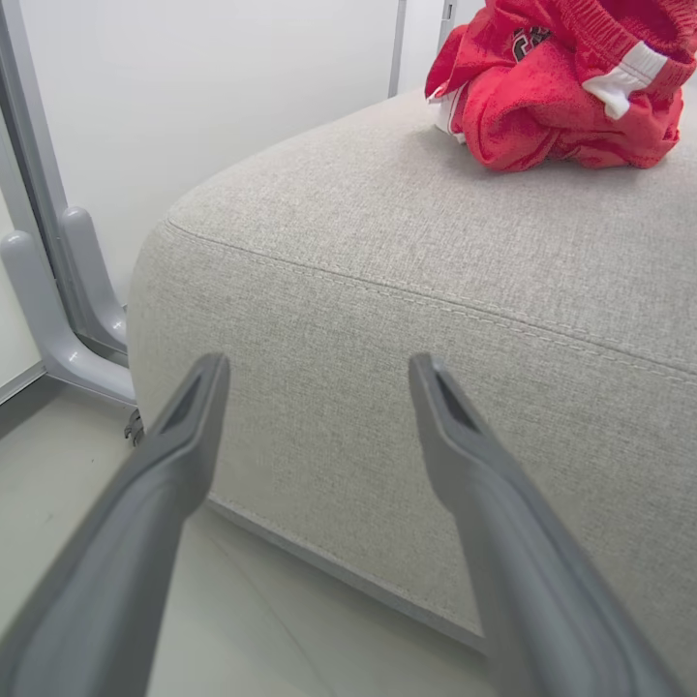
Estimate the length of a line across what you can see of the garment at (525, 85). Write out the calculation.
Physical size ≈ 15.9 cm
Edge pixels: (426, 85), (681, 85)
Size in pixels = 681 − 426 = 255 px
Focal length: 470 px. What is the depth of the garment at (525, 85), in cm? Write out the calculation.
Distance from the camera = focal length × physical size ÷ size in pixels = 470 × 15.9 ÷ 255 = 29.3 cm
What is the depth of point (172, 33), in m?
0.621
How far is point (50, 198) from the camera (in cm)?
54.1
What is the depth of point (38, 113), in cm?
49.7
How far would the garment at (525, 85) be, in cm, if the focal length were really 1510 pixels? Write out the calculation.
Distance from the camera = focal length × physical size ÷ size in pixels = 1510 × 15.9 ÷ 255 = 94.2 cm
